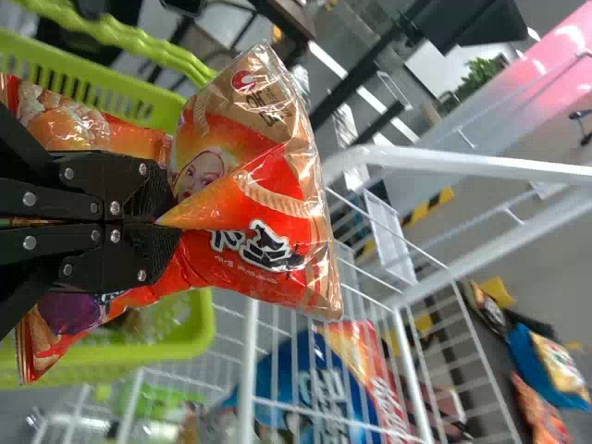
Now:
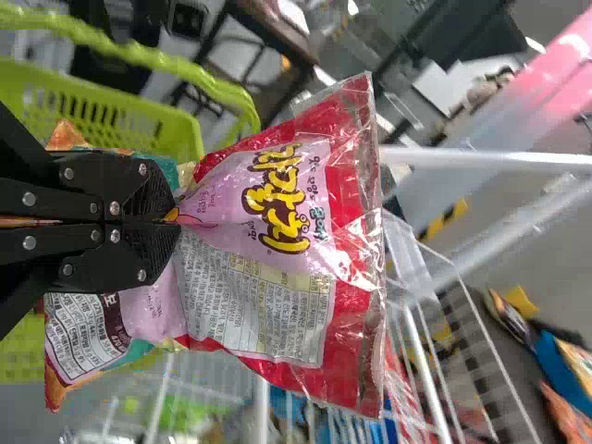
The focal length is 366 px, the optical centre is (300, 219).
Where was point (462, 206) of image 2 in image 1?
[448, 193]
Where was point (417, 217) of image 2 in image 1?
[402, 201]
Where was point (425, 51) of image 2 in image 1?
[423, 31]
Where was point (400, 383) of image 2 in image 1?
[387, 390]
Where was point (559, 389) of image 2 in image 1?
[529, 381]
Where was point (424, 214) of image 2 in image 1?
[408, 199]
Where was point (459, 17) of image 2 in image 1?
out of view
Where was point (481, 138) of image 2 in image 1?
[472, 127]
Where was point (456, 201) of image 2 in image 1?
[443, 188]
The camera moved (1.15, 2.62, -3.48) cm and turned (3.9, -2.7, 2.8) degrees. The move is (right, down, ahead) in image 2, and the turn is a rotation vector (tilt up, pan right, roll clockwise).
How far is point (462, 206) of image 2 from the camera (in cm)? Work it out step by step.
Same point in image 1: (448, 193)
Lens distortion: small
Corrected for the turn = (448, 193) rotated by (-3.9, 2.7, -2.8) degrees = (467, 210)
Shift in x = 467 - 462 = 5 px, too small to triangulate
Depth ≈ 191.5 cm
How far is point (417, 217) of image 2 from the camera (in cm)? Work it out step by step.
Same point in image 1: (402, 201)
Lens distortion: small
Corrected for the turn = (402, 201) rotated by (-3.9, 2.7, -2.8) degrees = (420, 220)
Shift in x = 420 - 417 = 3 px, too small to triangulate
Depth ≈ 218.0 cm
